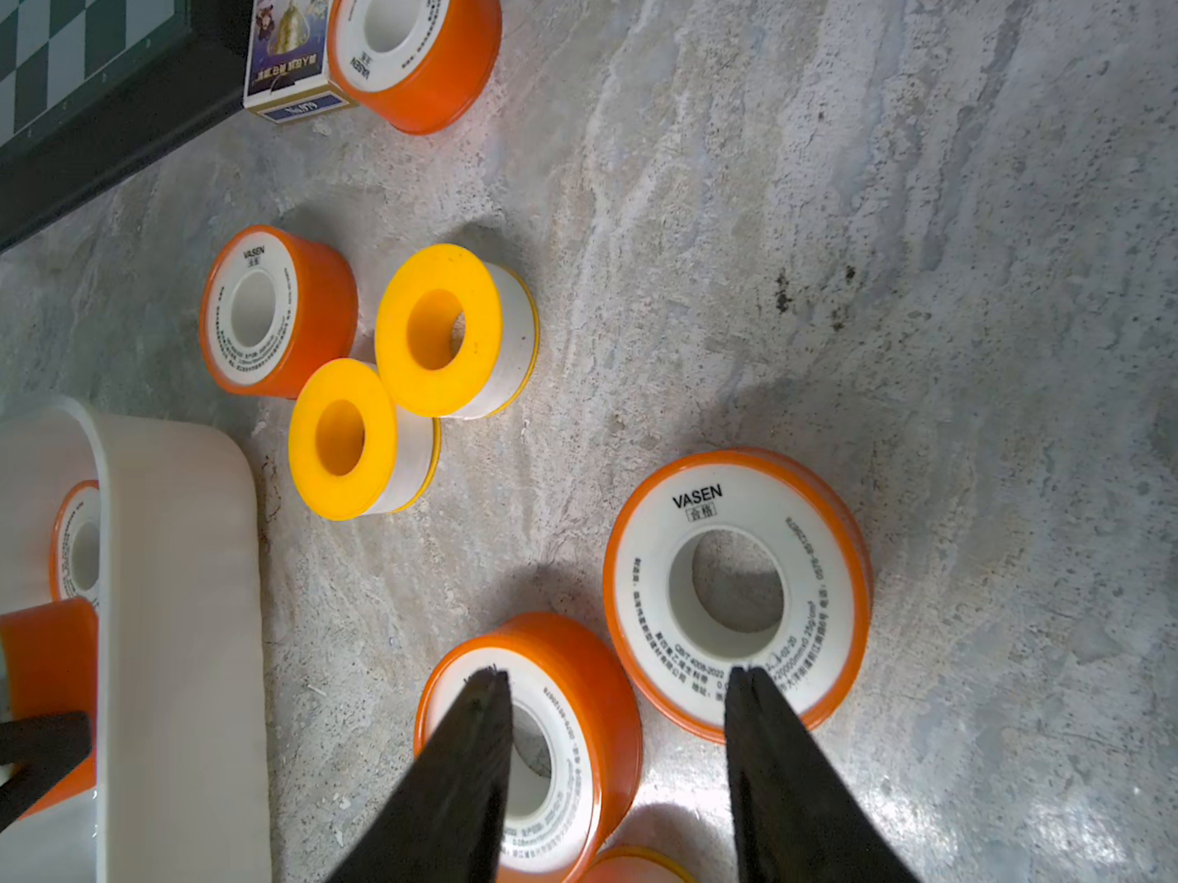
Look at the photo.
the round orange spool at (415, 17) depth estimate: 22.1 cm
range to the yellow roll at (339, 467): 21.5 cm
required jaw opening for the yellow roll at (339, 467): 6.0 cm
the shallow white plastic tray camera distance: 20.2 cm
